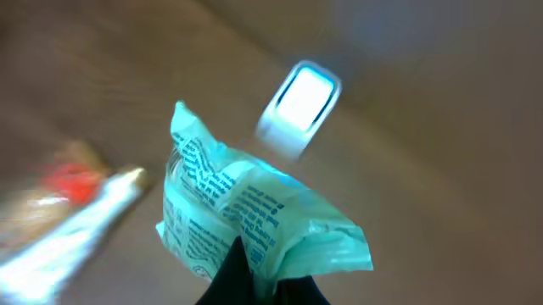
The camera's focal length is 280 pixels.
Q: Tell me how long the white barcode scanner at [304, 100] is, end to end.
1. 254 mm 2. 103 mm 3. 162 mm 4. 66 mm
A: 3
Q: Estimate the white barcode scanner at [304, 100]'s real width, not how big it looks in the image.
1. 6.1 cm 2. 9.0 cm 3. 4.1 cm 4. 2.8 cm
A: 2
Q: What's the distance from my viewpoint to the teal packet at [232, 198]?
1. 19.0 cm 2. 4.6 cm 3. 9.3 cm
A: 3
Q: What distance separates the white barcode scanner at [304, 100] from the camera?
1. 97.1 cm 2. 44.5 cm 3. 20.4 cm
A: 2
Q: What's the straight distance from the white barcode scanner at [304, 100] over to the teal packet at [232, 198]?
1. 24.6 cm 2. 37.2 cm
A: 2
